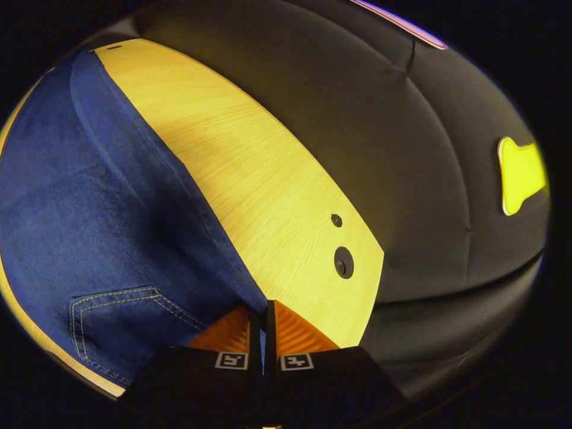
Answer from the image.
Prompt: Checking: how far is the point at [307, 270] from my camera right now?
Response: About 8.2 in

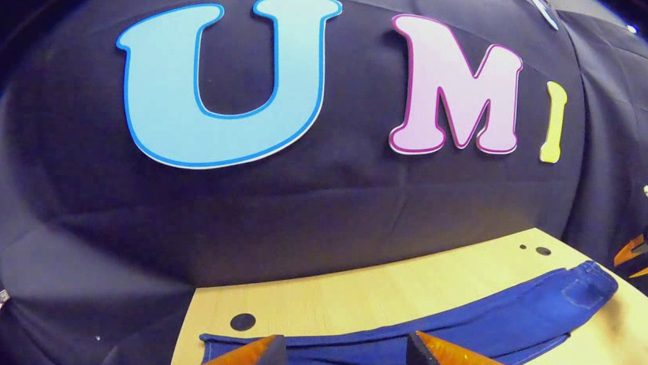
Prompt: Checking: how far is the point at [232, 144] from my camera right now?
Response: About 13.6 in

